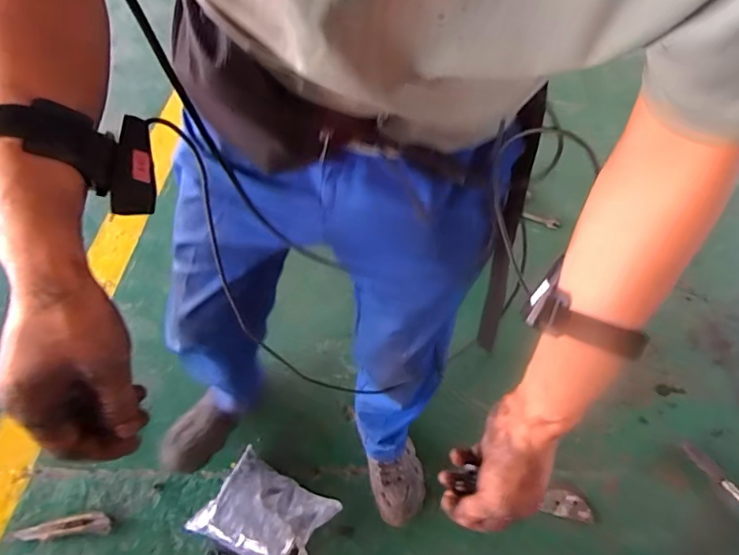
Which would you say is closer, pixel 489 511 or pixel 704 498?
pixel 489 511

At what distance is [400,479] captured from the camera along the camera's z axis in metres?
0.99

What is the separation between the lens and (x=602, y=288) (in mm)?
335

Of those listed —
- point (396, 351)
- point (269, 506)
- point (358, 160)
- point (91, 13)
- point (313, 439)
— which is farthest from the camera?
point (313, 439)

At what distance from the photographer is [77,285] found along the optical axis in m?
0.33

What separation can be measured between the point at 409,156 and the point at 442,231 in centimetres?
9.8

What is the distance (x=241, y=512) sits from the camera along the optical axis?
962 millimetres

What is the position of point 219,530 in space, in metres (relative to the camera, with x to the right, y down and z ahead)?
(-0.277, 0.472, 0.953)

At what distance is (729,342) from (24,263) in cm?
145.7

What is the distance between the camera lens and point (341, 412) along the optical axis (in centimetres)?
112.5

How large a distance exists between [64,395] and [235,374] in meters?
0.51

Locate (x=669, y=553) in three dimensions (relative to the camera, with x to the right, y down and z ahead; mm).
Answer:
(626, 574, 977)

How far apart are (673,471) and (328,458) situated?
2.554 ft

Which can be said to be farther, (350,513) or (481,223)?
(350,513)

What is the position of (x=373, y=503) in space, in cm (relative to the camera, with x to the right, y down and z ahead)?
(1.3, 46.9, 103.0)

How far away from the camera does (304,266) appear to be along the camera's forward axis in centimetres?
123.2

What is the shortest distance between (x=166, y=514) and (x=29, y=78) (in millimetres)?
911

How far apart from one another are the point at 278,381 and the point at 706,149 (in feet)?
3.30

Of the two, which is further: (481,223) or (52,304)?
(481,223)

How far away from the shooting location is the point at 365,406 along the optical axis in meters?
0.94

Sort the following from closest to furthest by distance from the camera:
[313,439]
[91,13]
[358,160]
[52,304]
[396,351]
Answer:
[52,304], [91,13], [358,160], [396,351], [313,439]

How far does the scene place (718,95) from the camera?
24.9 centimetres

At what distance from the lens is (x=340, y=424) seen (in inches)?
43.98
